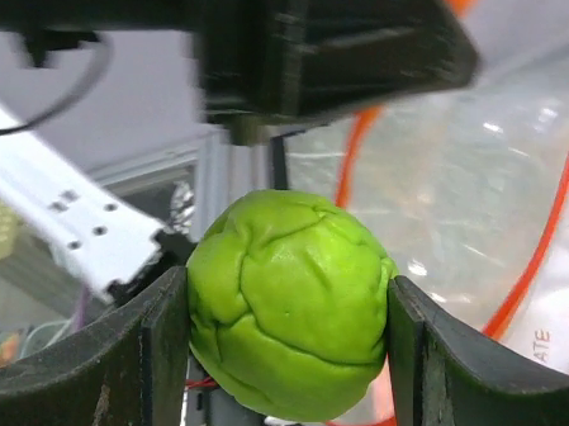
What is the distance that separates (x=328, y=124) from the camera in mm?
598

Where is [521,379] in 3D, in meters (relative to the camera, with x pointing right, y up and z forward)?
(0.033, -0.024, 0.068)

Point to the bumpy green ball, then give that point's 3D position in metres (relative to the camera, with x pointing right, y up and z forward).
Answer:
[287, 304], at (0.001, -0.023, 0.126)

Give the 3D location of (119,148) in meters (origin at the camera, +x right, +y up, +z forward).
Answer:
(-0.217, 0.084, 0.675)

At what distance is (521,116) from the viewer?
511mm

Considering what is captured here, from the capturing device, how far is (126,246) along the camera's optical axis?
1.135ft

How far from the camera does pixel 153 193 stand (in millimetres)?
636

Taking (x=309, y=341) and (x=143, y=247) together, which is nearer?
(x=309, y=341)

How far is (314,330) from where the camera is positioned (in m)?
0.125

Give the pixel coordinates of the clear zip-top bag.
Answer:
(534, 165)

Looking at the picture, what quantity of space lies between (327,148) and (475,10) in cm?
21.7

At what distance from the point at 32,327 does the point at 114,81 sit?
3.584 feet

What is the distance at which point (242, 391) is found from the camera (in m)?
0.135

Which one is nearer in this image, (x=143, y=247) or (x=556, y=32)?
(x=143, y=247)

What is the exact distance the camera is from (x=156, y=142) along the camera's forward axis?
669 millimetres

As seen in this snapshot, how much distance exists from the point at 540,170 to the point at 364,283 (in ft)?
1.341

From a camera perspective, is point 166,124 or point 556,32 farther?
point 166,124

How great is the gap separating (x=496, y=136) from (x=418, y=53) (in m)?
0.388

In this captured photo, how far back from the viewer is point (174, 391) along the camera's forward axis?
0.104 m
